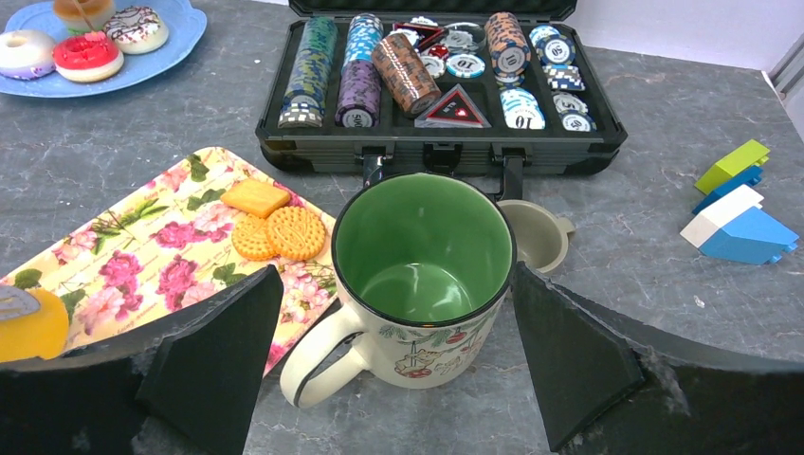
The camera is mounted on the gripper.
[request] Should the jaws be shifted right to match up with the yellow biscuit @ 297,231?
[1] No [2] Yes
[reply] 1
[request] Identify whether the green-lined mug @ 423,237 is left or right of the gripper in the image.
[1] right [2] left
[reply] 1
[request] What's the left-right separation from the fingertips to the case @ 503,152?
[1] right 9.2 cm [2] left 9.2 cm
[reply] 1
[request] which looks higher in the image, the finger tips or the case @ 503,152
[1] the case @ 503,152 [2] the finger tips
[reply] 1
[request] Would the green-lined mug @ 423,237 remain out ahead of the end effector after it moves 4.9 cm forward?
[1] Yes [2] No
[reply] 1
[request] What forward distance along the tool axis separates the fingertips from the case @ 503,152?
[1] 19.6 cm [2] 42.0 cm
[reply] 1
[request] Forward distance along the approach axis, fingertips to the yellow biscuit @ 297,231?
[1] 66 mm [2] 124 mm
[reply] 2
